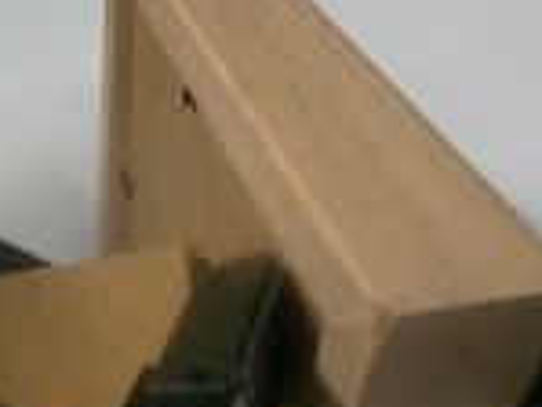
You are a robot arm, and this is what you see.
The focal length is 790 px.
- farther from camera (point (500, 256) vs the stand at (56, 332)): stand at (56, 332)
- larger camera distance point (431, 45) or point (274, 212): point (431, 45)
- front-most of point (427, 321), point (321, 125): point (427, 321)
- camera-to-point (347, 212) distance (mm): 85
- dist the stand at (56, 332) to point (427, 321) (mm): 101
